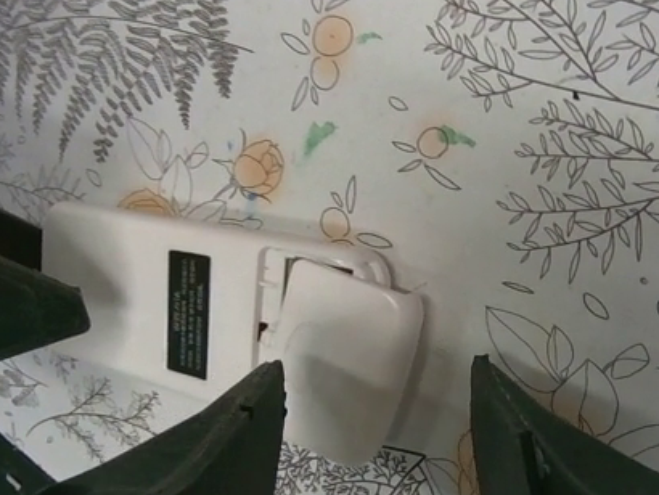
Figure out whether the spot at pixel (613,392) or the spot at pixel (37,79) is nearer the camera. the spot at pixel (613,392)
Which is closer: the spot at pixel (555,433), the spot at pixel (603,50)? the spot at pixel (555,433)
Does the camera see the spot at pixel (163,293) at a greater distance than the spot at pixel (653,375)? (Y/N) Y
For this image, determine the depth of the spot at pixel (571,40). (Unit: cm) 14.1 cm
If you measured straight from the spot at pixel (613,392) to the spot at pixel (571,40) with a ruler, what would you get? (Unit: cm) 8.1 cm
